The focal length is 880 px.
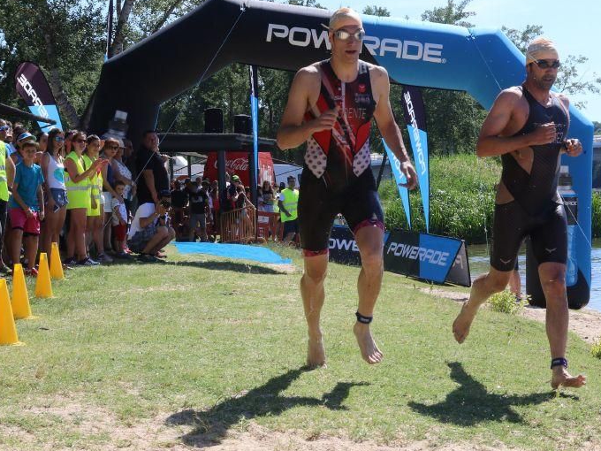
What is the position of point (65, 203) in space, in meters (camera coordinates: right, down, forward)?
(-2.99, -0.28, 11.32)

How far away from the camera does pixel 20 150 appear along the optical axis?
10.7m

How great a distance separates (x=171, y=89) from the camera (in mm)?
13218

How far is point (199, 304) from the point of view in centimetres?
859

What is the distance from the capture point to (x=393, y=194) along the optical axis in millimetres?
37807

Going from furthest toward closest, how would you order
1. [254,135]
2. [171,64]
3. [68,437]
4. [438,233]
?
[438,233], [254,135], [171,64], [68,437]

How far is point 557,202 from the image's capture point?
5.97m

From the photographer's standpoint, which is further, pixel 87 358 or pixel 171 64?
pixel 171 64

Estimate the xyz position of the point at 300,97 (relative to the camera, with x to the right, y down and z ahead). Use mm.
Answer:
(3, -790, 5437)

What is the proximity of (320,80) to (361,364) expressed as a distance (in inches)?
80.1

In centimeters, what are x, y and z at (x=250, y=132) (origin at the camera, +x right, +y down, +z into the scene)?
(-155, -290, 2742)

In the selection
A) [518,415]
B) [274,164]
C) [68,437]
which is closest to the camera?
[68,437]

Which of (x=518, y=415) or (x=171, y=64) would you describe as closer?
(x=518, y=415)

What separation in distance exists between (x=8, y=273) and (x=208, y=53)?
423 centimetres

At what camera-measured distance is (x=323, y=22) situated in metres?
12.4

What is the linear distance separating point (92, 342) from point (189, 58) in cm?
680

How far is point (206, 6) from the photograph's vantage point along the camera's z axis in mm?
12531

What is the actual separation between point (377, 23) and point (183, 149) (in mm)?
13377

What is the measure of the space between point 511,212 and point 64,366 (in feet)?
10.4

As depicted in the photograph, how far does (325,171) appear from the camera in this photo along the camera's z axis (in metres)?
5.53

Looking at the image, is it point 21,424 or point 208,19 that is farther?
point 208,19

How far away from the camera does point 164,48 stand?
12718 mm

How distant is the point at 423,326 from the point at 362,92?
3222 millimetres
